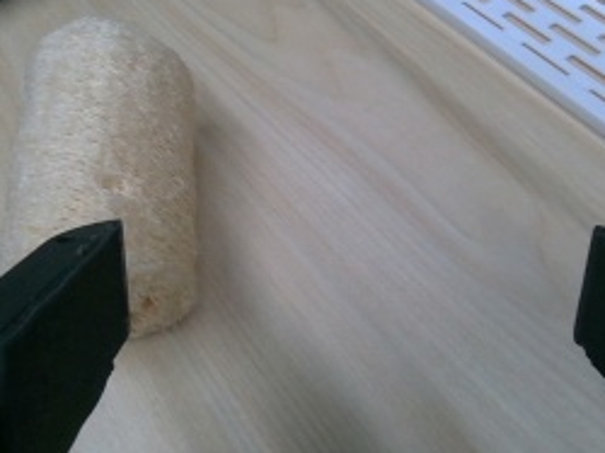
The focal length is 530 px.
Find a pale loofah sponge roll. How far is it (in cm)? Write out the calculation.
Position in the image: (102, 168)
Endpoints: (10, 176), (192, 176)
Apparent size = 192 - 10 = 182 px
Physical size ≈ 4.5 cm
Distance from the camera = focal length * physical size / apparent size = 530 * 4.5 / 182 = 13.1 cm
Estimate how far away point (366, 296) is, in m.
0.15
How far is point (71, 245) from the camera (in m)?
0.08
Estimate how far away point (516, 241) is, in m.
0.16
